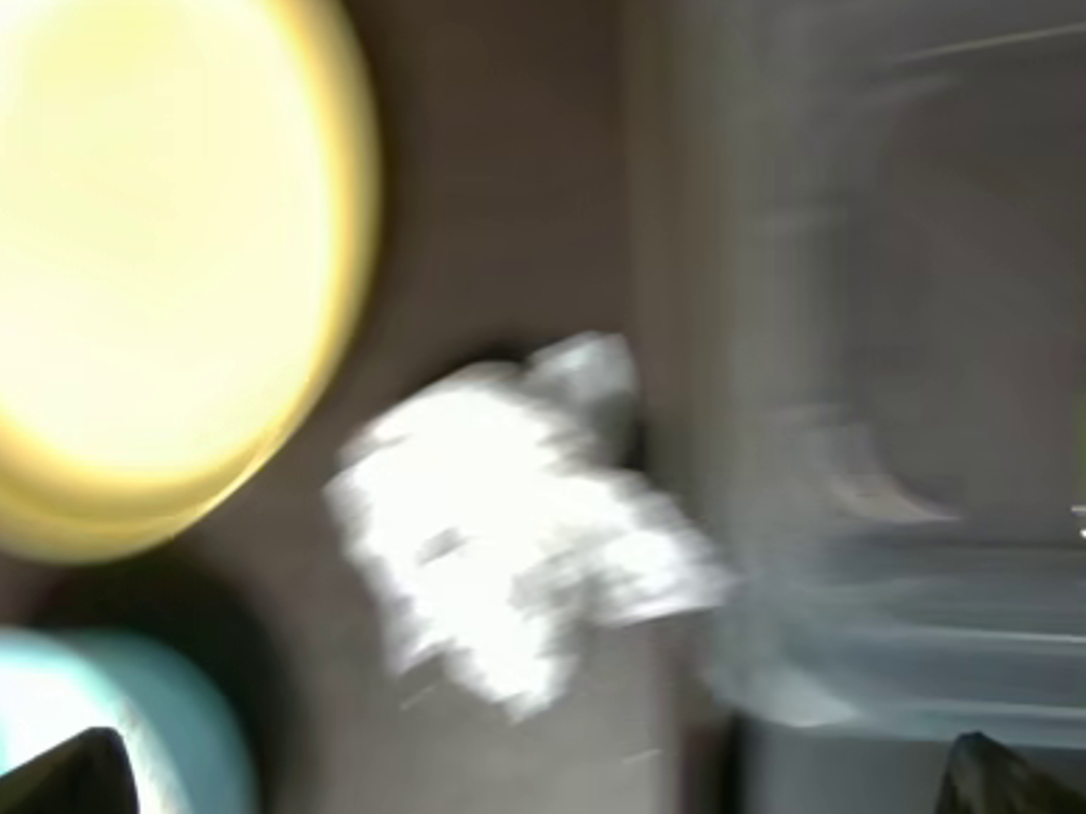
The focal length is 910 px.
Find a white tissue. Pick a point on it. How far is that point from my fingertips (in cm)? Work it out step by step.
Where the fingertips would meet: pixel (523, 813), depth ≈ 9.5 cm
White tissue: pixel (512, 540), depth ≈ 21.7 cm
Forward = object depth − fingertip depth = 21.7 − 9.5 = 12.2 cm
Right of the fingertips ≈ -0.3 cm
Down from the fingertips ≈ -2.0 cm
Total distance = √(forward² + right² + down²) = √(12.2² + (-0.3)² + (-2.0)²) = 12.4 cm
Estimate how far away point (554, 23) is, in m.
0.225
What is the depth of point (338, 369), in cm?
25.2
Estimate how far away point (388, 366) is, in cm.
24.7
